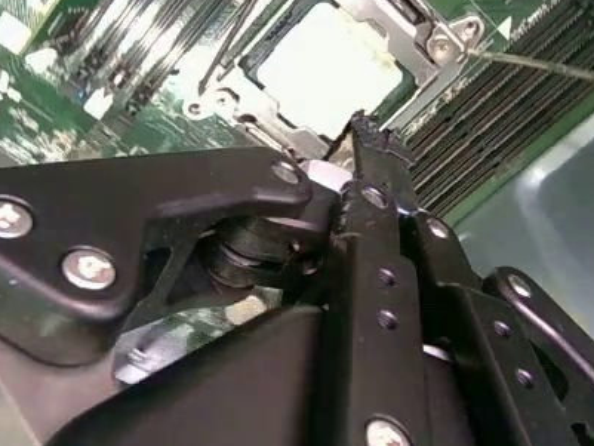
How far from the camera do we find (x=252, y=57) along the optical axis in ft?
0.704

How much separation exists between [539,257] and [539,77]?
0.225ft

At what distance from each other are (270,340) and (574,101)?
19.4 centimetres

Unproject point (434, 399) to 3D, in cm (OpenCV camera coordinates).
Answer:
(1.9, 2.5, 8.3)

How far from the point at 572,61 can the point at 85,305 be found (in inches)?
8.18

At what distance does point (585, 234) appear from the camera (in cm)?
20.3

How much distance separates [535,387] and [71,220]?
2.64 inches

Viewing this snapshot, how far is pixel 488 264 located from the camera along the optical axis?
23.2cm

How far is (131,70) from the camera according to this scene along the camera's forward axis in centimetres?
21.8

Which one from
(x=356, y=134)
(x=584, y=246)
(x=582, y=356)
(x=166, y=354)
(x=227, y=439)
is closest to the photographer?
(x=227, y=439)

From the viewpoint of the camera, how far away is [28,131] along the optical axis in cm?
23.8

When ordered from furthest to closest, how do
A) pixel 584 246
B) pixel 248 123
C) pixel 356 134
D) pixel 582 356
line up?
pixel 248 123
pixel 584 246
pixel 356 134
pixel 582 356

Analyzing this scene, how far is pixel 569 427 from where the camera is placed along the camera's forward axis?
0.078 metres

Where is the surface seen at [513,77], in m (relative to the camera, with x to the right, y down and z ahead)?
(0.083, -0.056, 0.219)

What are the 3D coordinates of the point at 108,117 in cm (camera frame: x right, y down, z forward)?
(-7.4, -4.2, 23.4)

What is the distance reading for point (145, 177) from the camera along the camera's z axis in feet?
0.301

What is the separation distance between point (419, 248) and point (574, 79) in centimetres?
14.2

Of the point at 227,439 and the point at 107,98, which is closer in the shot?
the point at 227,439

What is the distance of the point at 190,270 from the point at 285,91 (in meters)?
0.124

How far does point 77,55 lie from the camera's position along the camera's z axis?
0.213 metres

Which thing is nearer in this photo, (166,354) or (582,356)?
(582,356)

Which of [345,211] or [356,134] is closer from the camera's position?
[345,211]

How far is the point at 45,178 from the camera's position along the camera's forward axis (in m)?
0.080
